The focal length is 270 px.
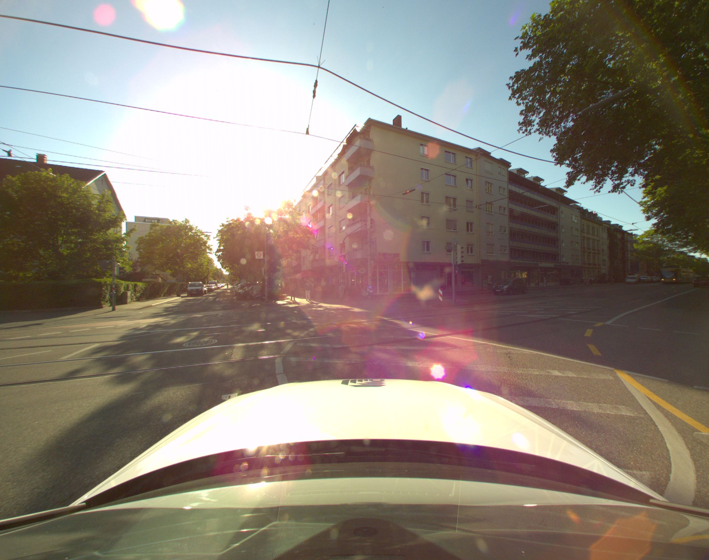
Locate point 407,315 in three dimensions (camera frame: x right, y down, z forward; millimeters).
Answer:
(2142, 1653, 11909)

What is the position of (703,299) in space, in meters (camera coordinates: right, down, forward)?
(23.03, 1.39, 17.76)

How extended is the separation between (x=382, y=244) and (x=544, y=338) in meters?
21.1

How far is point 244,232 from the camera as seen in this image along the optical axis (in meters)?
23.7

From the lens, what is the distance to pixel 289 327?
9.30 meters

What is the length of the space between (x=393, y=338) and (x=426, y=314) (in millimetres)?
5435

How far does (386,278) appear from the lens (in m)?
33.4

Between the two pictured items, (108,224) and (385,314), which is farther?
(108,224)

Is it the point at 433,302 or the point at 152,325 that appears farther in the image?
the point at 433,302

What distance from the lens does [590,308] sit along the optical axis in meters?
13.4

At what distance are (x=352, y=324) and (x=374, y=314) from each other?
2881 millimetres

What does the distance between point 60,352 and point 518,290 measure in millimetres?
31338

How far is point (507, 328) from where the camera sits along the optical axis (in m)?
8.37

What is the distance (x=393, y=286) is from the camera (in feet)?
91.9

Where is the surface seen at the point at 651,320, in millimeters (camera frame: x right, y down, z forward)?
(10708, 1503, 9730)

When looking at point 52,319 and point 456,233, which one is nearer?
point 52,319

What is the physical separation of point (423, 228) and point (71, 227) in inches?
1241

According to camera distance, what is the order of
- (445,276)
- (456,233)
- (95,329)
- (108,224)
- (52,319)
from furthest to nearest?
(445,276) → (456,233) → (108,224) → (52,319) → (95,329)

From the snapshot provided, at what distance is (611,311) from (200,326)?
17.7 m

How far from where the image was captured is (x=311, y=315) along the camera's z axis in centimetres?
1282

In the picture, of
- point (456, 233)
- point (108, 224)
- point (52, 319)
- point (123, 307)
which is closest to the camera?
point (52, 319)

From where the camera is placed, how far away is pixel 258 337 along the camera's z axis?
786 cm

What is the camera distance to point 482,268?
34.0m
